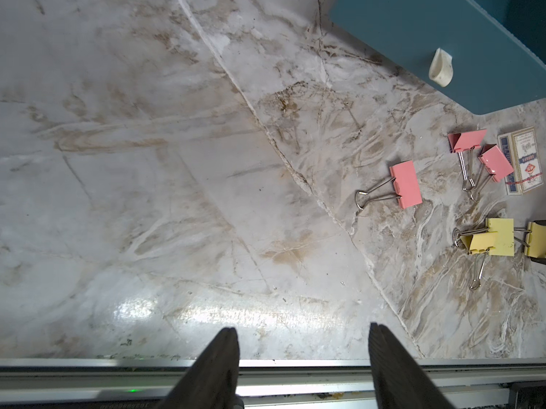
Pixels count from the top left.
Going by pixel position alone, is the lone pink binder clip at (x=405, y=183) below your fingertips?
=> No
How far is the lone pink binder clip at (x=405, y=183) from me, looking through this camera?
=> Approx. 0.289 m
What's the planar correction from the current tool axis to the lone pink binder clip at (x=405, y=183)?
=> 0.119 m right / 0.026 m down
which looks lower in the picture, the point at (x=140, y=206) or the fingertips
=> The fingertips
